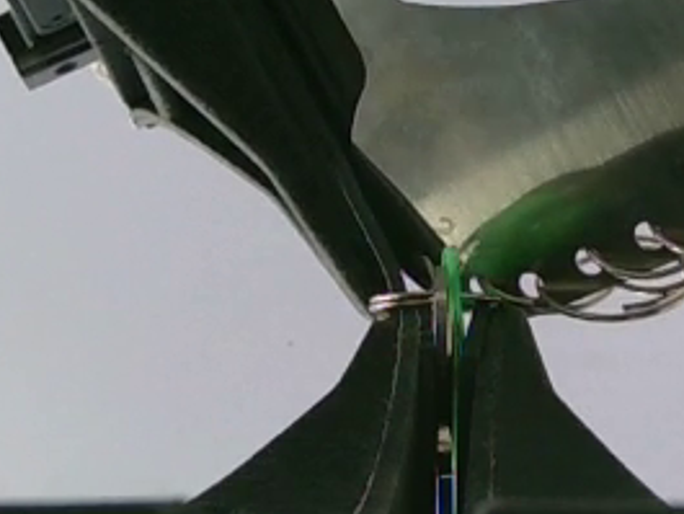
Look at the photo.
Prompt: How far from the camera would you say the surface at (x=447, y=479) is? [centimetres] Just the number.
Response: 11

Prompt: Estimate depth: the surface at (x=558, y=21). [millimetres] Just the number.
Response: 126

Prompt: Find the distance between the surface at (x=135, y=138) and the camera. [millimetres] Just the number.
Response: 771

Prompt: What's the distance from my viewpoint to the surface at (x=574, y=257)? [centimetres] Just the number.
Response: 14

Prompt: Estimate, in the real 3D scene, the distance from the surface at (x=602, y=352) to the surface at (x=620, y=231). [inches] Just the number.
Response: 22

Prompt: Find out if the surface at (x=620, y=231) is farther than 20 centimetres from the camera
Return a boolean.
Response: False

